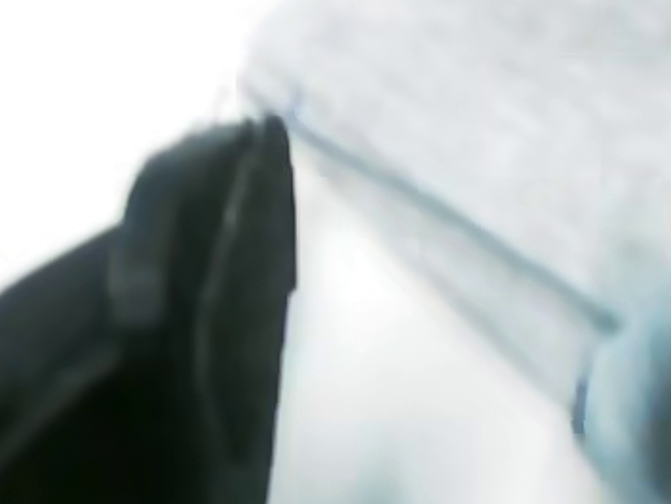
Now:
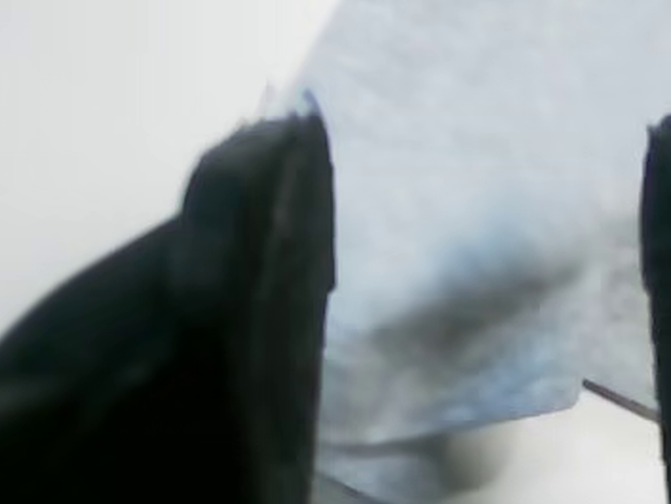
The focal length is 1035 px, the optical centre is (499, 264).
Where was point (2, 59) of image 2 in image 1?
out of view
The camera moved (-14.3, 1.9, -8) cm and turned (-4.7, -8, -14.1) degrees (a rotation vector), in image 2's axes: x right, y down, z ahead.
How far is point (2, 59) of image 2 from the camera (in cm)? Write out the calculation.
Same point in image 1: out of view, so can't triangulate
Depth ≈ 22.8 cm
